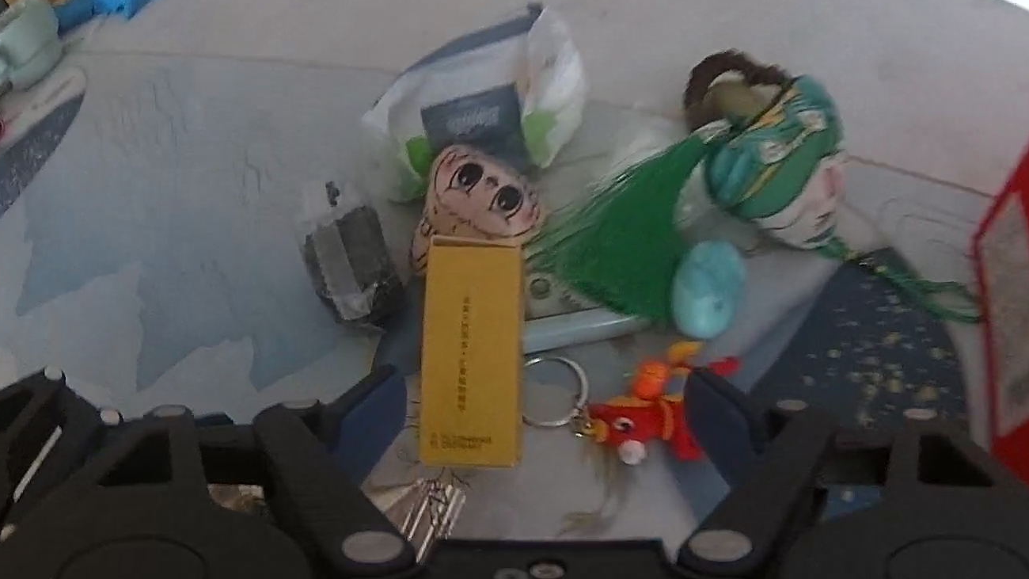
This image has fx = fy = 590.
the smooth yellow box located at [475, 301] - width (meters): 0.033
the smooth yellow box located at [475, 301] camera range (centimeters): 19.6
